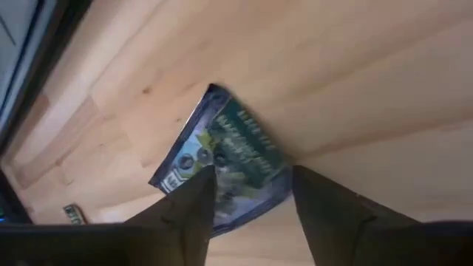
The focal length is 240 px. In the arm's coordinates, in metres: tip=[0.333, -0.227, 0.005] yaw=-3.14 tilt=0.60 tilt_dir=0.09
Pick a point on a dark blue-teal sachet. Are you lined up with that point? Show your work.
Dark blue-teal sachet: pixel (222, 158)
Where the gripper would land if lowered vertically: (261, 171)
Gap right in the picture: about -0.021 m
Gap up in the picture: about 0.002 m
Picture right, in the arm's axes = (cos(yaw), sin(yaw)) = (cos(-3.14), sin(-3.14)) = (-1.000, -0.002)
Picture up, in the arm's axes = (-sin(yaw), cos(yaw)) = (0.002, -1.000)
Move = gap right * picture right + gap up * picture up = -0.021 * (-1.000, -0.002) + 0.002 * (0.002, -1.000) = (0.021, -0.002) m
Target = tip + move = (0.333, -0.227) + (0.021, -0.002) = (0.354, -0.229) m
Length of the move = sqrt(0.021^2 + (-0.002)^2) = 0.021 m
Lined up (within 0.02 m)? 0.021 >= 0.02, so no
